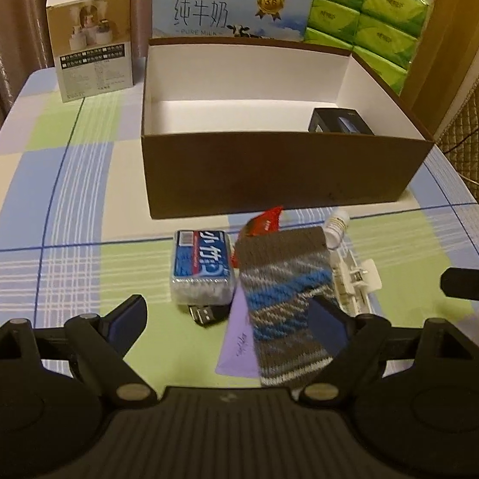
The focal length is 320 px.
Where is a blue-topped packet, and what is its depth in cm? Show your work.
Position in the image: (202, 276)
Edges: (171, 267), (231, 267)
Span in the image = 231 - 171 = 60 px
Actual span ≈ 5.4 cm
Depth = focal length × actual span / span in the image = 320 × 5.4 / 60 = 28.8 cm
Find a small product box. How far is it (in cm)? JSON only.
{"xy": [89, 25], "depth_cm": 39.7}
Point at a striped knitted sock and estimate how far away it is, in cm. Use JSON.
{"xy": [285, 268], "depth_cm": 26.2}
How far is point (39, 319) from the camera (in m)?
0.276
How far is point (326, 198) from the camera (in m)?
0.386
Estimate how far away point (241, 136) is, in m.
0.285
